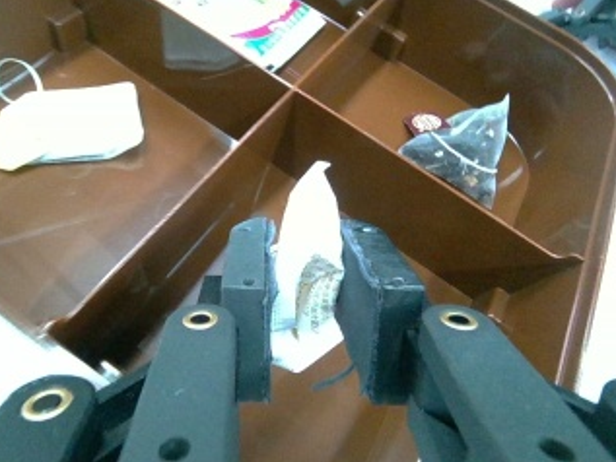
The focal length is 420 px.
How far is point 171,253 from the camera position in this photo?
0.148 metres

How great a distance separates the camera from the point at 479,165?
22.1 cm

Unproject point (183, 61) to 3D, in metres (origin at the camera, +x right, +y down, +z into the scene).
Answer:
(-0.056, -0.077, 0.184)

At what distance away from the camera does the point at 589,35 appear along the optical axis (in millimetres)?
277

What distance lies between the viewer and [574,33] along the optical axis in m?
0.282

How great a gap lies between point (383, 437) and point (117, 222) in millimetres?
137

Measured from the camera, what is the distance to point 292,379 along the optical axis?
164 millimetres

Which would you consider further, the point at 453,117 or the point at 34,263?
the point at 453,117

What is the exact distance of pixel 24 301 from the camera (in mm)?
146

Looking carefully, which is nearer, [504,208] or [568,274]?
[568,274]

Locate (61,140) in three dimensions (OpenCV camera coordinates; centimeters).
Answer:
(-10.6, -3.9, 17.0)

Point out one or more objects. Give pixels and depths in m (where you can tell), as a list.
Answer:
- pyramid tea bag (461,148): 0.219 m
- white tea bag (308,276): 0.092 m
- string (34,74)

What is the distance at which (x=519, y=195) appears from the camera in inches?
9.52

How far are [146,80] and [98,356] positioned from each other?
0.138m

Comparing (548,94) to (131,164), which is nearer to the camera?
(131,164)

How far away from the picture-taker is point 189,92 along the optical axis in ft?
0.643

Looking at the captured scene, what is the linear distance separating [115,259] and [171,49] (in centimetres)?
9.6

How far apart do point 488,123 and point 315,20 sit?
0.399 feet
